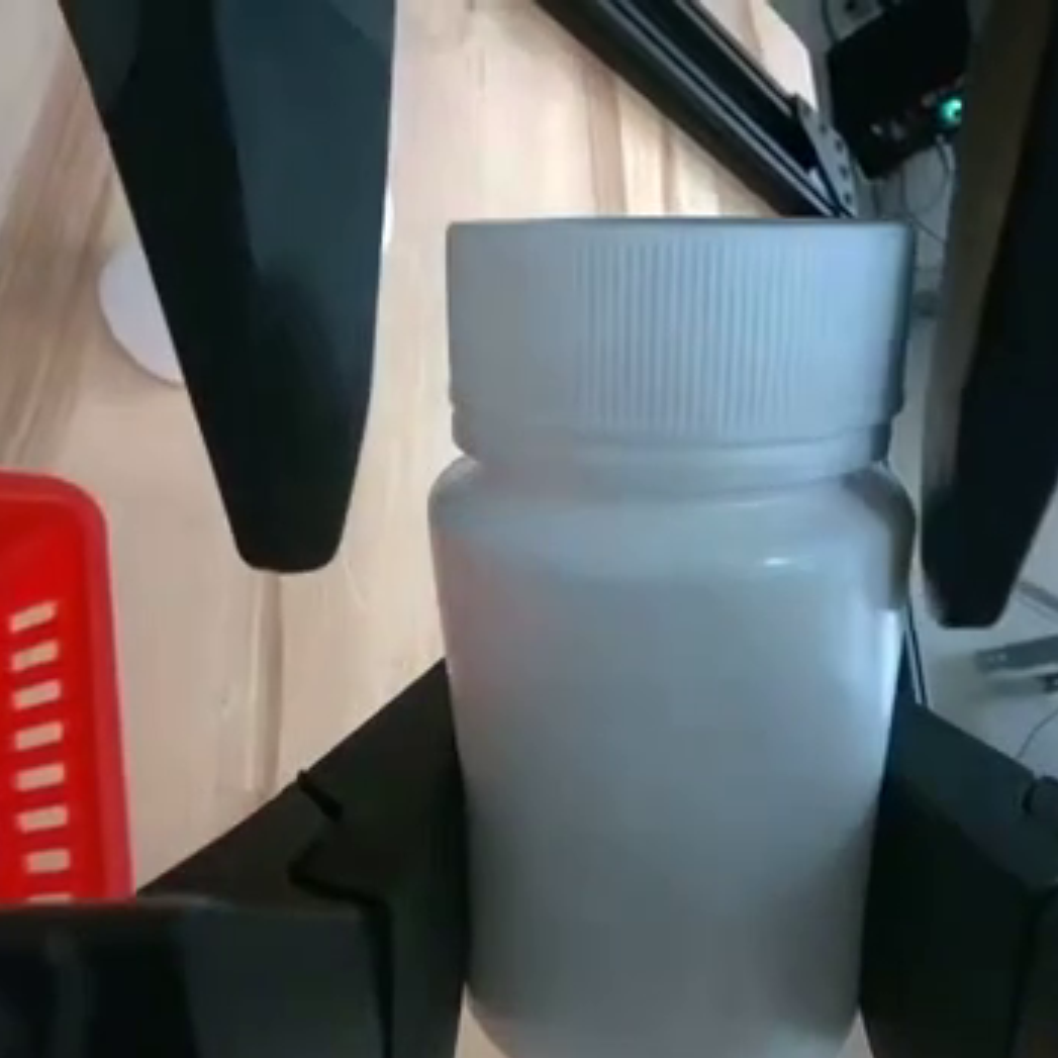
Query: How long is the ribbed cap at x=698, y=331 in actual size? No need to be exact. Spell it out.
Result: Thirty-three millimetres
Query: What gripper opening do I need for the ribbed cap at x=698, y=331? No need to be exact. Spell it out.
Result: Fourteen millimetres
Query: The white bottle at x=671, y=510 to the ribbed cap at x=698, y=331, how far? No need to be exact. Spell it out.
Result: Twelve millimetres
